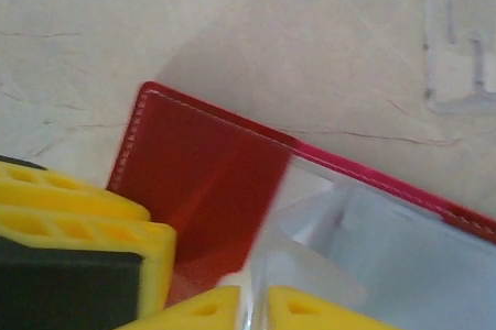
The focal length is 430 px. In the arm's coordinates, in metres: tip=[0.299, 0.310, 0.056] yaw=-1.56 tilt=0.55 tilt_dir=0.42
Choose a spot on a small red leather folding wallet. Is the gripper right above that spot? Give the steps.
Small red leather folding wallet: at (337, 231)
Spot straight below the gripper: (284, 266)
Gap right in the picture ≈ 0.016 m
Gap up in the picture ≈ 0.011 m
Picture right, in the arm's axes = (cos(yaw), sin(yaw)) = (cos(-1.56), sin(-1.56)) = (0.011, -1.000)
Picture up, in the arm's axes = (-sin(yaw), cos(yaw)) = (1.000, 0.011)
Move = gap right × picture right + gap up × picture up = 0.016 × (0.011, -1.000) + 0.011 × (1.000, 0.011) = (0.011, -0.016) m
Target = tip + move = (0.299, 0.310) + (0.011, -0.016) = (0.310, 0.294) m
Distance to move = √(0.011² + (-0.016)²) = 0.019 m
Lined up (within 0.02 m)? 0.019 < 0.02, so yes
